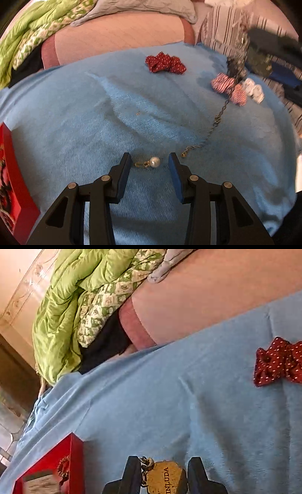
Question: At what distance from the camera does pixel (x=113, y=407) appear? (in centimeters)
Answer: 52.7 centimetres

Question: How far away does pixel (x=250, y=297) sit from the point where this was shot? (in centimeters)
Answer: 49.7 centimetres

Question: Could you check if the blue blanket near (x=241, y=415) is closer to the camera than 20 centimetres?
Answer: no

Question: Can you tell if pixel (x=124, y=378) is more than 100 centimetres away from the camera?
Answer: no

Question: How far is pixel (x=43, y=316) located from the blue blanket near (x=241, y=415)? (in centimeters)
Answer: 87.4 centimetres

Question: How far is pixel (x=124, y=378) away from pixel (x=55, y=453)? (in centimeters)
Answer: 26.5 centimetres

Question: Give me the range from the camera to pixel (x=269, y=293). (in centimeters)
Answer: 47.2 centimetres

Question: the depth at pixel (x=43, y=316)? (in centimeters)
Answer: 86.8 centimetres

